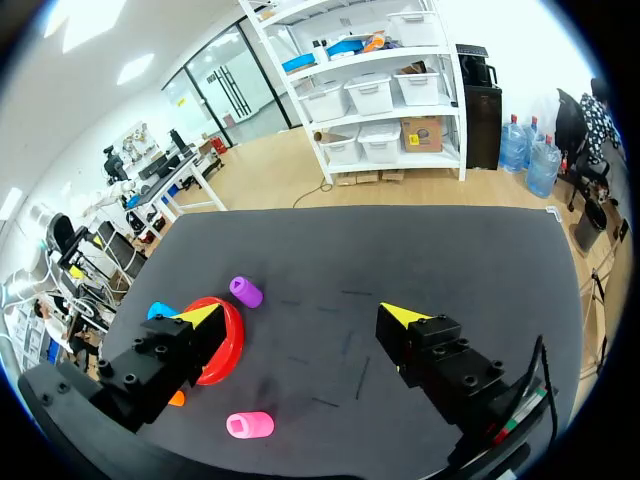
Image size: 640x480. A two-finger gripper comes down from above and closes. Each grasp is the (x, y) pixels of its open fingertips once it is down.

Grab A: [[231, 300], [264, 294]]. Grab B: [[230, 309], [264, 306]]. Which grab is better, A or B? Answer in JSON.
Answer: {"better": "A", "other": "slips"}

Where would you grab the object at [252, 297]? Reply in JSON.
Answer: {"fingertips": [[238, 306], [258, 281]]}

